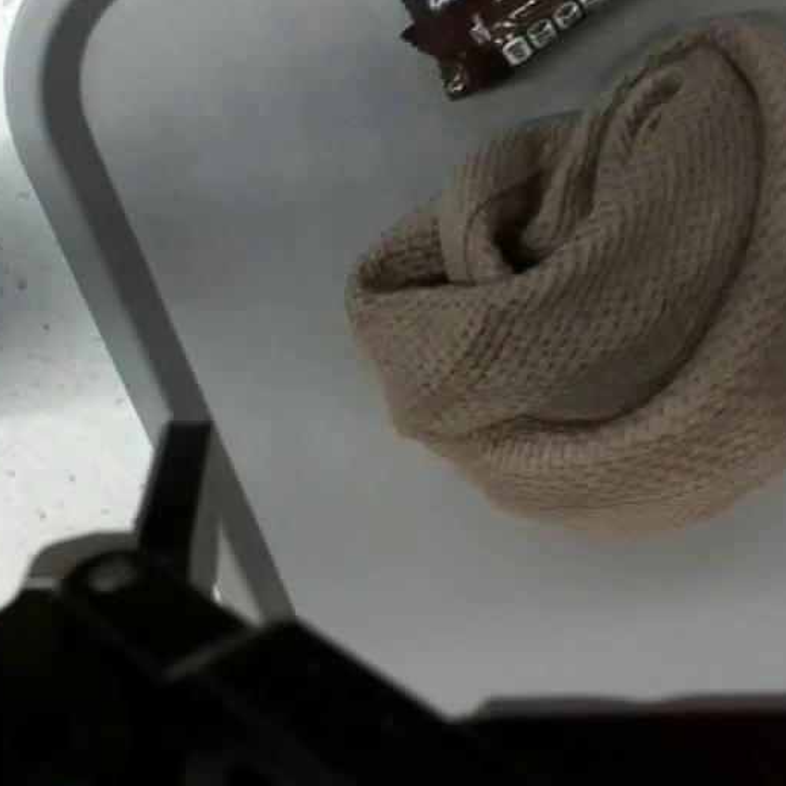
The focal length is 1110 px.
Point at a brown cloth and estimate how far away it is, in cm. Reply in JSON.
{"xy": [590, 303], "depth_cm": 29.5}
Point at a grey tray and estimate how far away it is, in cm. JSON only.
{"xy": [238, 128], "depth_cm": 35.5}
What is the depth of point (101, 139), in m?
0.355
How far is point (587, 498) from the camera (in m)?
0.336
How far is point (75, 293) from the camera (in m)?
0.380
